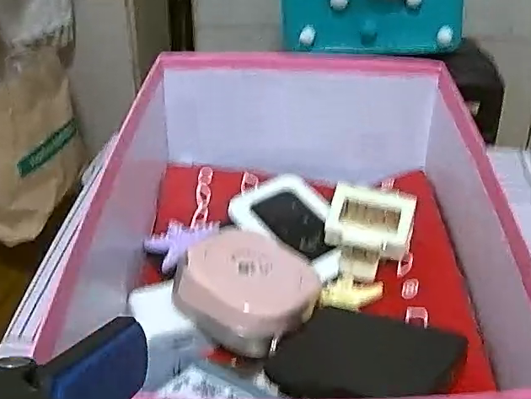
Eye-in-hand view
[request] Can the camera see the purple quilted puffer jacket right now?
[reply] no
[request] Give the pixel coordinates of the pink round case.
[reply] (x=244, y=289)
